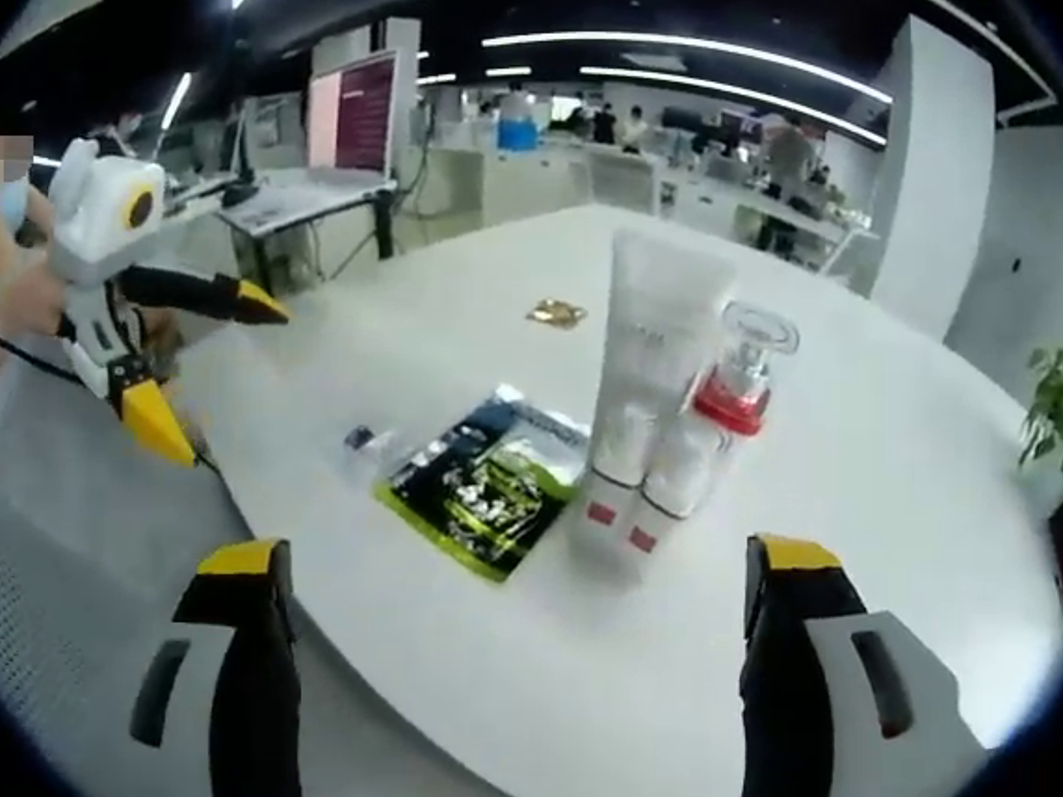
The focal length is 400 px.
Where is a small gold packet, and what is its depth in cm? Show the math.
Location: (551, 313)
Opposite edges: (534, 307), (581, 321)
Apparent size = √((581 − 534)² + (321 − 307)²) = 49 px
Physical size ≈ 6.4 cm
Distance = focal length × physical size / apparent size = 400 × 6.4 / 49 = 52.2 cm
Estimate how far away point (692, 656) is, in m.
0.172
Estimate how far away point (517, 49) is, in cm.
436.8
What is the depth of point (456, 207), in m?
3.642
